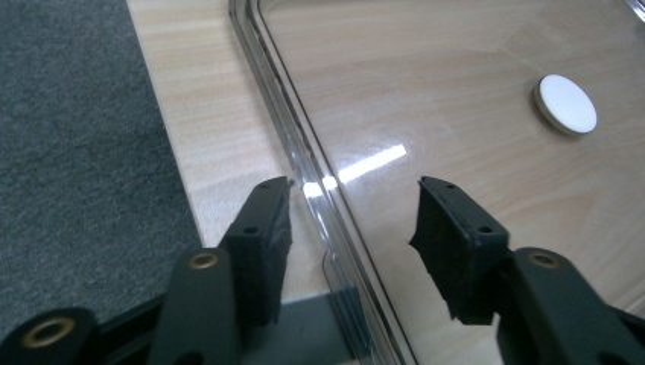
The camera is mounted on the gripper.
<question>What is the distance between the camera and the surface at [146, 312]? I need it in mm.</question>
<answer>approximately 60 mm</answer>
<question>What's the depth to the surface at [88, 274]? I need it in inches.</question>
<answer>approximately 25.2 in</answer>
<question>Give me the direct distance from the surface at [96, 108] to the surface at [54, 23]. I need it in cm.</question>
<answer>approximately 26.0 cm</answer>
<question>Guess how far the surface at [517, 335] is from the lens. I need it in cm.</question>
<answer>approximately 6.0 cm</answer>
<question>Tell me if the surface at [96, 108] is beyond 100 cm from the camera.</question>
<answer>no</answer>
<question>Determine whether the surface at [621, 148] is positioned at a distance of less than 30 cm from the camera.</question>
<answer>yes</answer>
